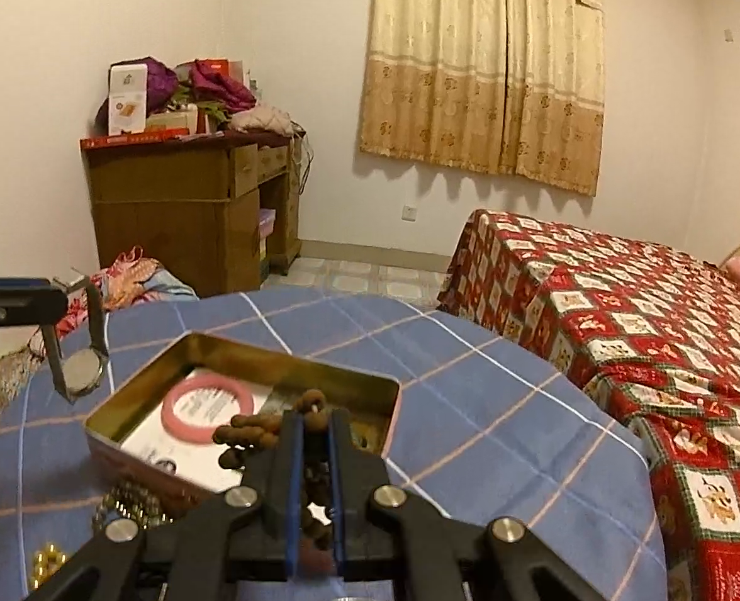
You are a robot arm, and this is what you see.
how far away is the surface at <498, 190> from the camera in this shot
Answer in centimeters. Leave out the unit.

223.2

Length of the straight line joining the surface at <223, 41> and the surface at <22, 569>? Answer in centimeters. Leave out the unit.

257.4

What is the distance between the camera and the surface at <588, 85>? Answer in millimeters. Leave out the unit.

1813

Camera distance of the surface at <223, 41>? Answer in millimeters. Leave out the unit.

1858

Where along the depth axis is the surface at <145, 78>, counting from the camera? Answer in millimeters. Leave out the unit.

1003

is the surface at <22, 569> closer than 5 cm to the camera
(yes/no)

No.

